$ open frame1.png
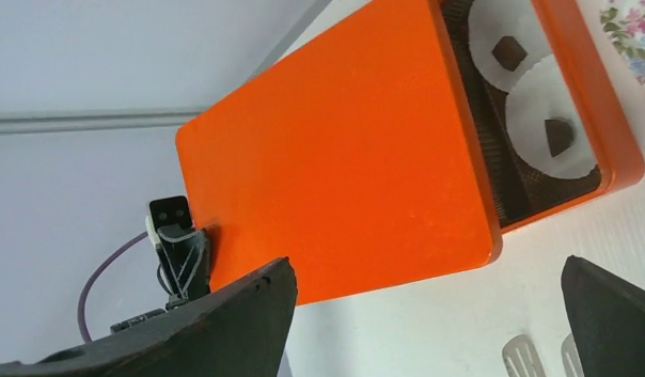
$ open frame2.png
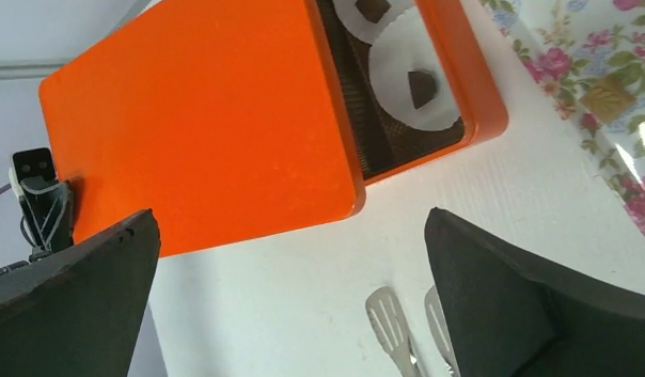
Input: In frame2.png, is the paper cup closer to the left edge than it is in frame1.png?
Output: yes
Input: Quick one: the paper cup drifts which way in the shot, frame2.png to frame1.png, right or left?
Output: right
